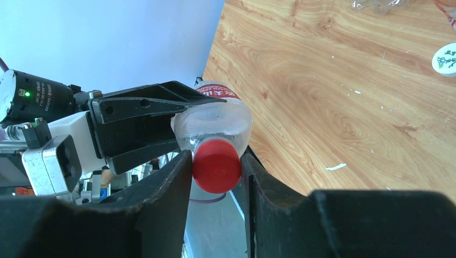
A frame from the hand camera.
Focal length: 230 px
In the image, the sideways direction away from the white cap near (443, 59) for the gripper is left.
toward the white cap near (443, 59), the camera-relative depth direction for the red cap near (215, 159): farther
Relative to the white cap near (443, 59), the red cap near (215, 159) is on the left in the image.
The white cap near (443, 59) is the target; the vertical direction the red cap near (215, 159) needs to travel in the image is up.
